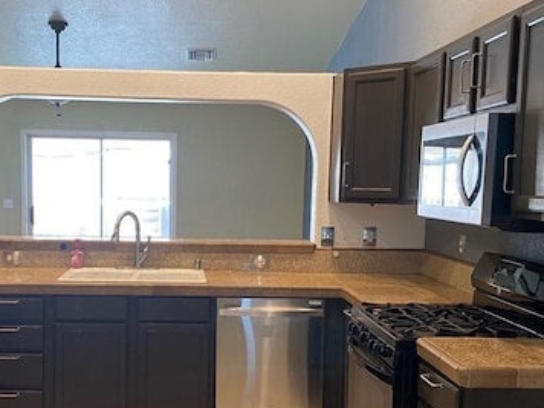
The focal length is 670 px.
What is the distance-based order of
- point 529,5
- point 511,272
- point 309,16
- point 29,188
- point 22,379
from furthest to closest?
point 29,188 → point 309,16 → point 22,379 → point 511,272 → point 529,5

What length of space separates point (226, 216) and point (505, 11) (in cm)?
535

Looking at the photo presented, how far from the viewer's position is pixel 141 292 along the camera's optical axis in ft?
11.2

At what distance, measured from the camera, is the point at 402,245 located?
419cm

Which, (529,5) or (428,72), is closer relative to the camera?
(529,5)

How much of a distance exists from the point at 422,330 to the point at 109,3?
3.79 m

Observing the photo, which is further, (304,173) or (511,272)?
(304,173)

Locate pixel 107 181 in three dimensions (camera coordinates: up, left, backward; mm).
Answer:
(286, 2041, -8202)

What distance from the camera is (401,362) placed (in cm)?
245

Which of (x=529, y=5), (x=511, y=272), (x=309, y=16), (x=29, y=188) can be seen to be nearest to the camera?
(x=529, y=5)

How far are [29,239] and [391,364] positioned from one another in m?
2.45

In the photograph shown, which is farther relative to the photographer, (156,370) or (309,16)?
(309,16)

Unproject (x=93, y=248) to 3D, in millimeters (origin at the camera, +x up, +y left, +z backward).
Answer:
(-269, 1086, -3994)

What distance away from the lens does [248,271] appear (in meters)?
4.06

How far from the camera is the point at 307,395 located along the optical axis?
3551 millimetres

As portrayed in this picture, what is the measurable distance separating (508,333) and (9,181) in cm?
664

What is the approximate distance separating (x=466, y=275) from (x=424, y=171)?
2.59ft

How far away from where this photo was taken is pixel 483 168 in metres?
2.40

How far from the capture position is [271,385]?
11.6 ft

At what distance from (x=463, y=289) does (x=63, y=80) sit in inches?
99.7

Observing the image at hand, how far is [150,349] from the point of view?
345 centimetres

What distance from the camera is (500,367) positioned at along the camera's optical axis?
2.05 m

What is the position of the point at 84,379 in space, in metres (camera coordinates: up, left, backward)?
(-0.93, 0.99, -3.42)
